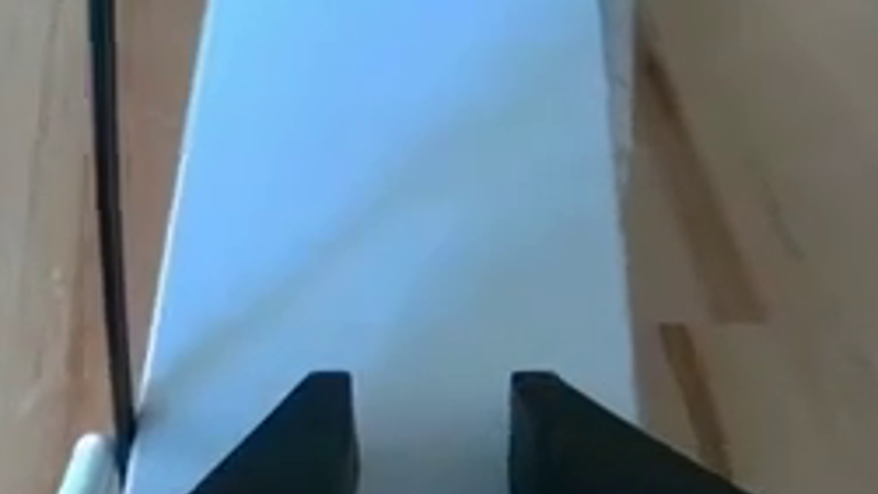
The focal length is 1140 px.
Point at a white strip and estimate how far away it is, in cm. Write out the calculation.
Location: (397, 194)
Edge pixels: (188, 153), (616, 222)
Apparent span = √((616 - 188)² + (222 - 153)²) = 434 px
Real span ≈ 4.8 cm
Distance = focal length × real span / apparent span = 1140 × 4.8 / 434 = 12.6 cm
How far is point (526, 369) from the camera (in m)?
0.112
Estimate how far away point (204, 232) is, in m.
0.125
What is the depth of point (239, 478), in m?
0.081
